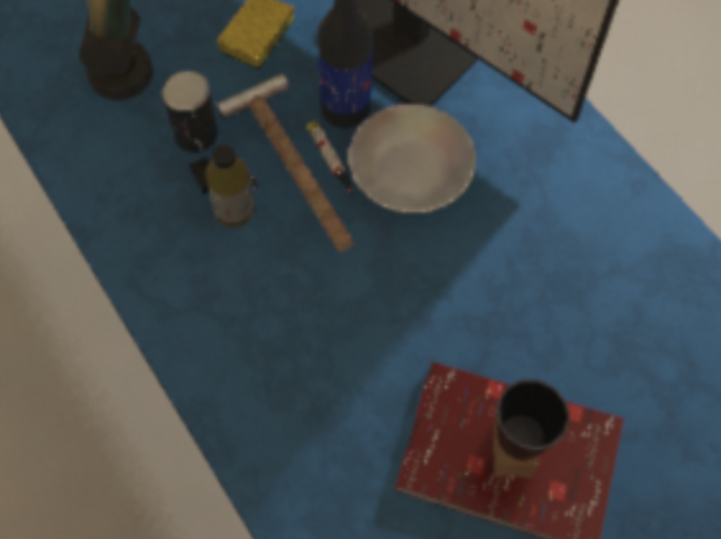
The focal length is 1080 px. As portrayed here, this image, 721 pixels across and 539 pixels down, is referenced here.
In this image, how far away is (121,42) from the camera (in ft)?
4.977

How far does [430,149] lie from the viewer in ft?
5.195

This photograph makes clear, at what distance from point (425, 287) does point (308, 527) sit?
35.8 centimetres

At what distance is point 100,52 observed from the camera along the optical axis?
1.516 m

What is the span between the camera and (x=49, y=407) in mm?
2367

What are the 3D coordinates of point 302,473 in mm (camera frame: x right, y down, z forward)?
(-73, 256, 1384)

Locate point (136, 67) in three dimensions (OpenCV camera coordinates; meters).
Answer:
(-0.338, -0.305, 1.603)

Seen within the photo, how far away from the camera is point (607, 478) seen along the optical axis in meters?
1.364

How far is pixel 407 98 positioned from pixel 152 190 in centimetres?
40.4

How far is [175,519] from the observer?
2.271 m

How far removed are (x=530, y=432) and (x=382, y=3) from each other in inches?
28.96

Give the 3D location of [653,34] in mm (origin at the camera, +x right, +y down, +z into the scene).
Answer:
(758, -611, 2812)

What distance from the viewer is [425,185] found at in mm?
1558

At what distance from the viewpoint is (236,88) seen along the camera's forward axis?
5.350ft

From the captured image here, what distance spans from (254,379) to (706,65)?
1.808 m

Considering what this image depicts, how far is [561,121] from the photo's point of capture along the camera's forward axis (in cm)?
161.1
